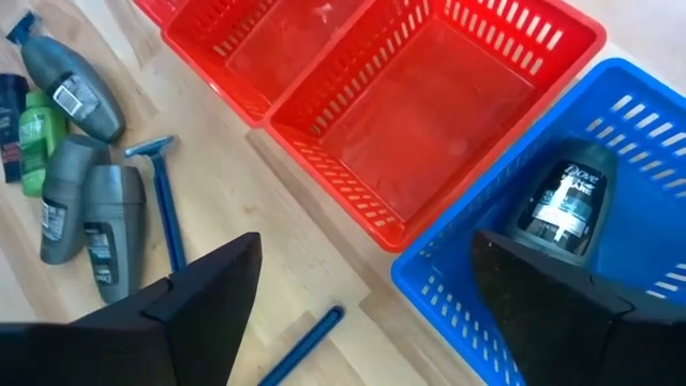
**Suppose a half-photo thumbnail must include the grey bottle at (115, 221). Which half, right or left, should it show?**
left

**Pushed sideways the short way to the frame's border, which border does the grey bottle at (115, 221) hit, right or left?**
left

